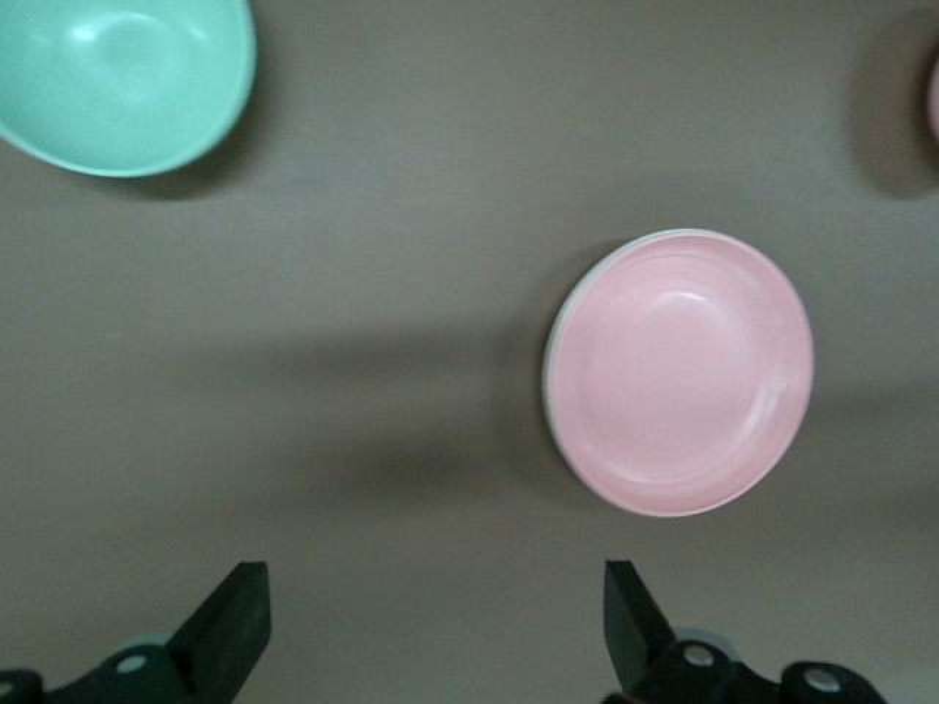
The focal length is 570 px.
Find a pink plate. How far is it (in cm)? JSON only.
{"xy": [680, 355], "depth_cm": 40.8}
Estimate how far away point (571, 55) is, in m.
0.367
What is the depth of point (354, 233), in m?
0.358
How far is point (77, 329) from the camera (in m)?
0.335
